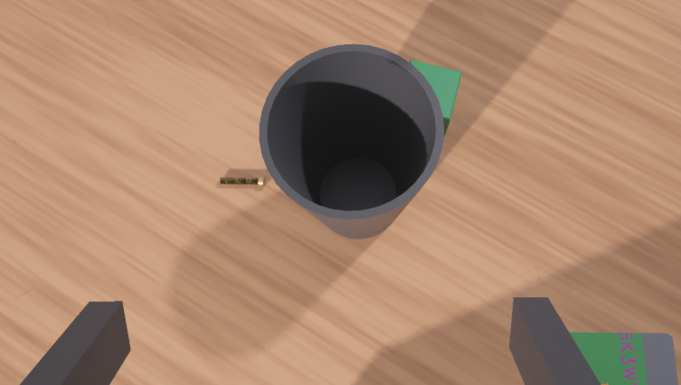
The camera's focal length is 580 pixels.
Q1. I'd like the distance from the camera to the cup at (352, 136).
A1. Roughly 29.1 cm from the viewpoint.

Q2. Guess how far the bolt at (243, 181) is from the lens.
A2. It's about 31.7 cm away.

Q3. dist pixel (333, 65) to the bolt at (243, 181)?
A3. Around 11.2 cm.

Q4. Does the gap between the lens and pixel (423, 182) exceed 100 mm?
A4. yes

